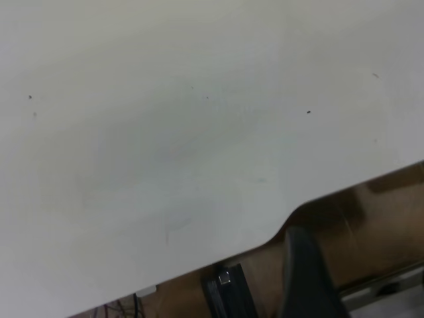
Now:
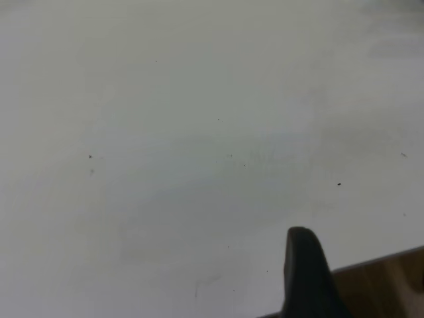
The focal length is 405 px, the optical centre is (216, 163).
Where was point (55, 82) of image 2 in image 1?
out of view
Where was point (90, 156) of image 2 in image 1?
[30, 97]
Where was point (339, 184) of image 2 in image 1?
[308, 112]
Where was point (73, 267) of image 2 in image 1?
[32, 221]
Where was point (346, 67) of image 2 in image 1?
out of view
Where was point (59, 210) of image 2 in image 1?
[5, 160]
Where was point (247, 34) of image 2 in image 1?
out of view
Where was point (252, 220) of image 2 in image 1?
[220, 157]
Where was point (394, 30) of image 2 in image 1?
out of view
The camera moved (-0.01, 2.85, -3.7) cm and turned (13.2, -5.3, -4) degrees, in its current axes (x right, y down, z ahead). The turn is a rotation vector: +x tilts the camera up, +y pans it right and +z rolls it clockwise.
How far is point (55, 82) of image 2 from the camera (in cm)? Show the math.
In image 1: out of view, so can't triangulate
Depth ≈ 54.8 cm
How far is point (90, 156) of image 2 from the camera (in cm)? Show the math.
In image 1: (30, 97)
Lens distortion: small
Corrected for the turn = (30, 97) rotated by (-13.2, 5.3, 4) degrees = (77, 181)
Shift in y = 181 - 156 = 25 px
Pixels from centre = 181 - 163 = 18 px
Depth = (focal length · move down - pixels from centre · move ahead) / shift = (405 · 2.85 - 18 · (-3.7)) / 25 = (1154.25 - (-66.6)) / 25 = 1220.85 / 25 = 48.8 cm
